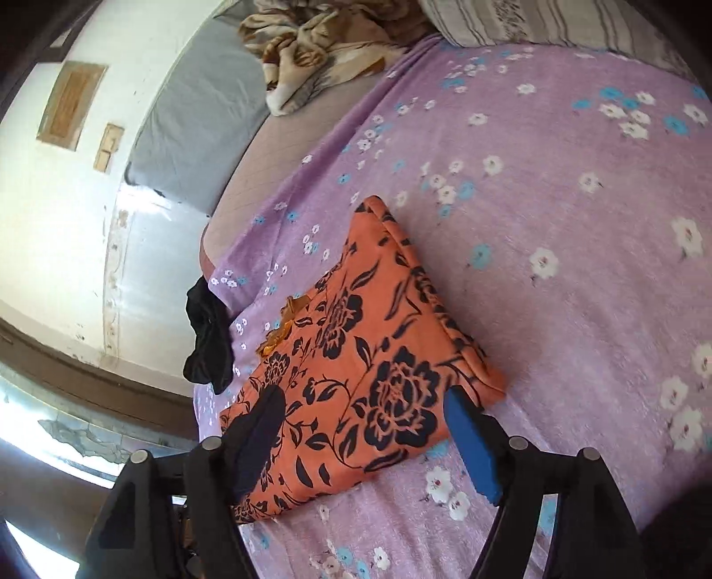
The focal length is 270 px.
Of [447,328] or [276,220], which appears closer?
[447,328]

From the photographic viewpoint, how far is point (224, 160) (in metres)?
0.568

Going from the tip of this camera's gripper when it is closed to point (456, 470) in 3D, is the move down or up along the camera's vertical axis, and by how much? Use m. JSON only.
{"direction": "down", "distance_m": 0.073}

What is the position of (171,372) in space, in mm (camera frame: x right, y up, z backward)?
(-921, -298, -1092)

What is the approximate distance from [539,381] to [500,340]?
0.040 m

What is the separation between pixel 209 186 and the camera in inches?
23.70

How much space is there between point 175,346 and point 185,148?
895mm

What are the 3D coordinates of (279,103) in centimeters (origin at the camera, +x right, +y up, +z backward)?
(-16.5, 42.8, -42.6)

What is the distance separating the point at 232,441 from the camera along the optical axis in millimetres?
74

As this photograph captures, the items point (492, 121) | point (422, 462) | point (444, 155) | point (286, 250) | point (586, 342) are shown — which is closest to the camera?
point (586, 342)

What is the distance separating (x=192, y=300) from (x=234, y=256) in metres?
0.256

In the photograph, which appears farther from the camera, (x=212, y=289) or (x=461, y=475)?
(x=212, y=289)

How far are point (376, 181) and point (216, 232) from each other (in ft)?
1.476

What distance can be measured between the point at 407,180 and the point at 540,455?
1.062 feet

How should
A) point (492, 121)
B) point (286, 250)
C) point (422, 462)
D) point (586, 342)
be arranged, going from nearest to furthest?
point (586, 342) < point (422, 462) < point (492, 121) < point (286, 250)

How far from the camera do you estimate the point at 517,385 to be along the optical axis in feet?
0.463

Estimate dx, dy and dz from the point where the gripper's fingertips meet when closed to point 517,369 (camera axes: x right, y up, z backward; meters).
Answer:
(0.096, 0.001, -0.016)

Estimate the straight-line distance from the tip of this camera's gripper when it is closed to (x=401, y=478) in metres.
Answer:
0.115

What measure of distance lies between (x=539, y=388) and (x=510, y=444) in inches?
3.23

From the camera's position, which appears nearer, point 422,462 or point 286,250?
point 422,462

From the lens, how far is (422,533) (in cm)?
14.7

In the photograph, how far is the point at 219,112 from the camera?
491 millimetres

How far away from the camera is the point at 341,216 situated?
421 millimetres

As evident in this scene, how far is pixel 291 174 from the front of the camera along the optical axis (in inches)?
19.47

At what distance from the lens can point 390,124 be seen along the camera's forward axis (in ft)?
1.323

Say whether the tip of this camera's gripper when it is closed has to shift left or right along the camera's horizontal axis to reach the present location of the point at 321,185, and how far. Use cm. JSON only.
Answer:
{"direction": "left", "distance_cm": 7.6}

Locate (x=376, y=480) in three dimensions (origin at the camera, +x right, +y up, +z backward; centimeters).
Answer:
(1.4, -14.3, -19.9)
